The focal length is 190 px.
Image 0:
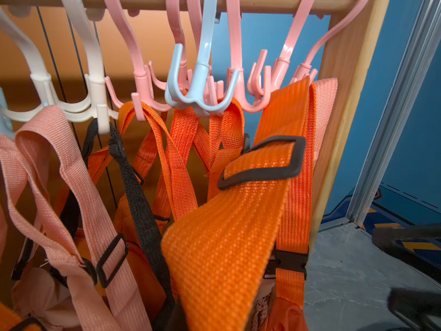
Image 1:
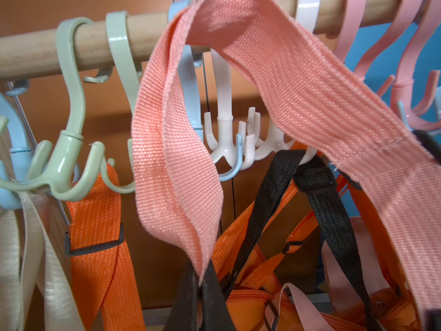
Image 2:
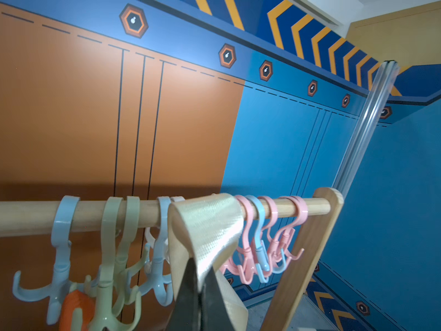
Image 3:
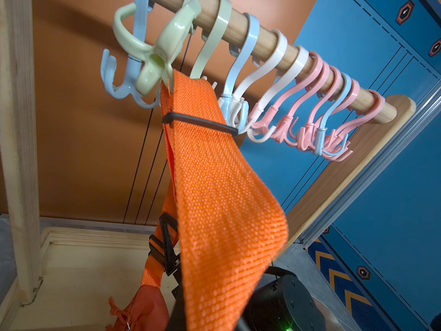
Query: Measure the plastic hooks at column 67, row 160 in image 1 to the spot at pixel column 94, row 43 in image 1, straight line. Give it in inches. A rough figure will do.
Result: 3 inches
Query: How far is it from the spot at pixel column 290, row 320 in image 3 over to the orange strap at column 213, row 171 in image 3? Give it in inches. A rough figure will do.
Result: 7 inches
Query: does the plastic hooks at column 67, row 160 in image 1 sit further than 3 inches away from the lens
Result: Yes
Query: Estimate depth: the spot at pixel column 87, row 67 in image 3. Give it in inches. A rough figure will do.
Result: 13 inches
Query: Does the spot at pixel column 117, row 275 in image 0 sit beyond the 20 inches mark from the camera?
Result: No
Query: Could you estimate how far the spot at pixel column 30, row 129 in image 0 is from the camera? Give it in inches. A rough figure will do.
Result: 5 inches
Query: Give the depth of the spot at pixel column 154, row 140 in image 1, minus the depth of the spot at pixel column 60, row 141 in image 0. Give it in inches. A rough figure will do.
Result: -2 inches
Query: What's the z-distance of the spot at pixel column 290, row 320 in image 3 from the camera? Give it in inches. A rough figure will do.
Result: 8 inches
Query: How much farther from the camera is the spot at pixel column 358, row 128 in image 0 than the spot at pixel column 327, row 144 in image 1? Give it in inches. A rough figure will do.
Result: 20 inches
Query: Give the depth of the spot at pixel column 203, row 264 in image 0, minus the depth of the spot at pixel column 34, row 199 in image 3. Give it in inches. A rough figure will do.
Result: -7 inches
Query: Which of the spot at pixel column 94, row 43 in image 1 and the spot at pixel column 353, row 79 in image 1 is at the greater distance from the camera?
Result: The spot at pixel column 94, row 43 in image 1
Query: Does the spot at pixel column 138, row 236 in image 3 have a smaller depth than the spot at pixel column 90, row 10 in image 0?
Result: No
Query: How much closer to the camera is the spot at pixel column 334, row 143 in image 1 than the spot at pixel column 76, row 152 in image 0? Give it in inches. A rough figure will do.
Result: 1 inch
